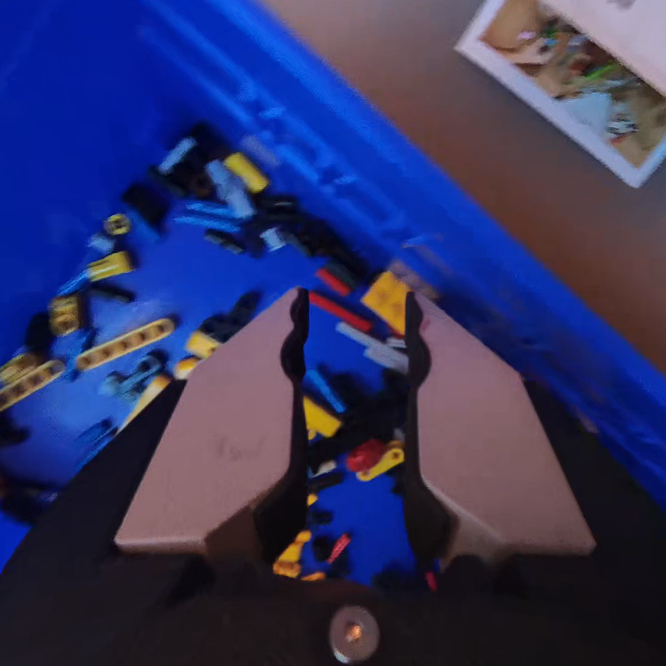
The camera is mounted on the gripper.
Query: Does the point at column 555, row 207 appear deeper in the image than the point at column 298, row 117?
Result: yes
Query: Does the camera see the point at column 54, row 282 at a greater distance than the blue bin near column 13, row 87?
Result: yes
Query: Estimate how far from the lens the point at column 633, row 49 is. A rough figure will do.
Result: 134 mm
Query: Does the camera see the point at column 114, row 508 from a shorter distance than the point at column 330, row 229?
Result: yes
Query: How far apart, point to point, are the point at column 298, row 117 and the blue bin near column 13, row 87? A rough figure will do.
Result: 66 mm
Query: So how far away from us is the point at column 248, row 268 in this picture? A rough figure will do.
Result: 183 mm
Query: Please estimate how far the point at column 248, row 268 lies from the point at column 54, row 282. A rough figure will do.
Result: 73 mm
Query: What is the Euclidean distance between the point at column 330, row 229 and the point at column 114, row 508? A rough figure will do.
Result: 130 mm
